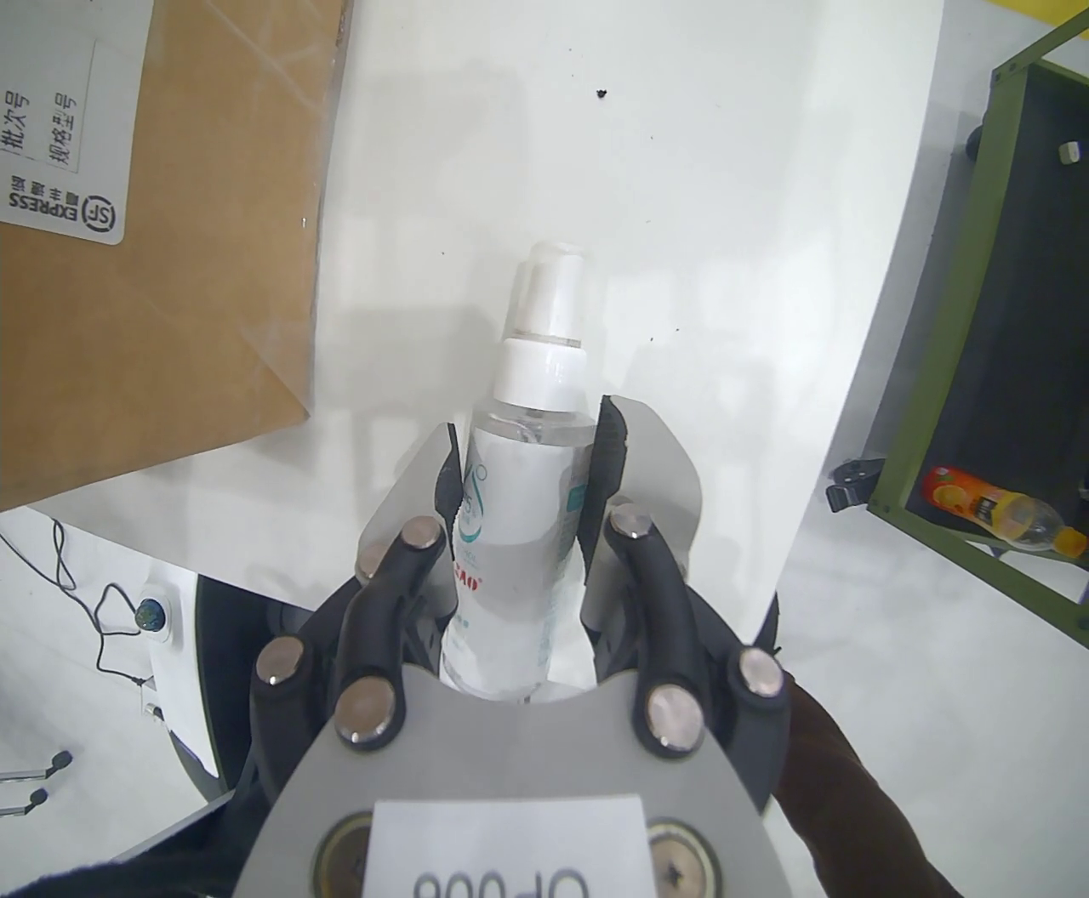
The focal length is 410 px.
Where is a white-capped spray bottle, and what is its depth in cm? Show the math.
Position in the image: (531, 438)
Endpoints: (466, 461), (586, 480)
Size in the image = sqrt((586 - 466)^2 + (480 - 461)^2) = 121 px
Physical size: about 3.4 cm
Distance from the camera = focal length * physical size / size in the image = 410 * 3.4 / 121 = 11.5 cm
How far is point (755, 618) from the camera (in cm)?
14.5
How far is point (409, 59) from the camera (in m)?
0.13
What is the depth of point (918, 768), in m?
0.76
